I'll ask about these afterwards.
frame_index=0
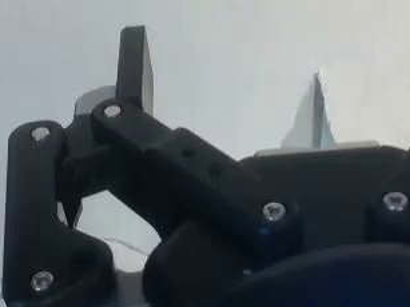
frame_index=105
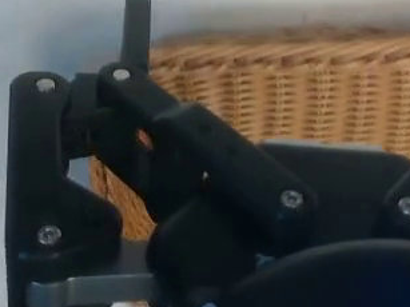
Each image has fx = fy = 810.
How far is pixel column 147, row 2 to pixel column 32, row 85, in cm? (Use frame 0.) 13.8 centimeters.
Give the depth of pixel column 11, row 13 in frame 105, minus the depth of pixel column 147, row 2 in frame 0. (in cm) -20.6 centimeters.
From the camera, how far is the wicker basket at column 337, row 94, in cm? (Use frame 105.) 47.2 centimeters.
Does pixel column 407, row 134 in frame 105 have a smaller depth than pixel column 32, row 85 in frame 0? Yes.
